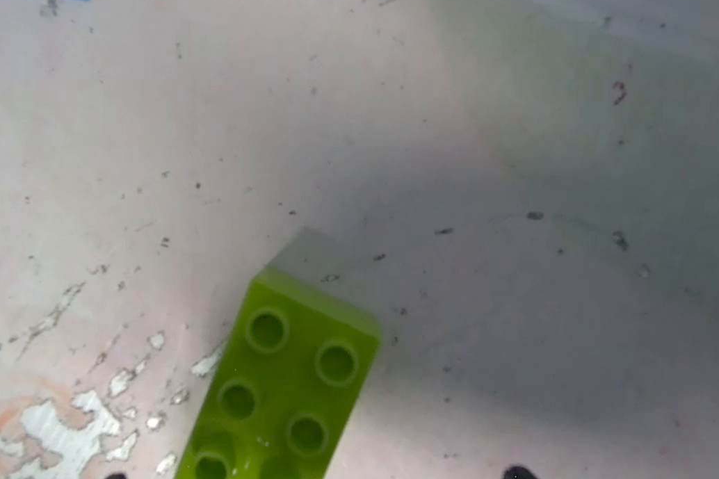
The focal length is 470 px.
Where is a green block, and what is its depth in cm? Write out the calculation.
Position in the image: (302, 347)
Opposite edges: (202, 406), (330, 458)
Apparent span = √((330 - 202)² + (458 - 406)²) = 138 px
Actual span ≈ 3.0 cm
Depth = focal length × actual span / apparent span = 470 × 3.0 / 138 = 10.2 cm
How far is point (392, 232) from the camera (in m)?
0.12
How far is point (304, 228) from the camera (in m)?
0.12
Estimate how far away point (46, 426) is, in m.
0.13
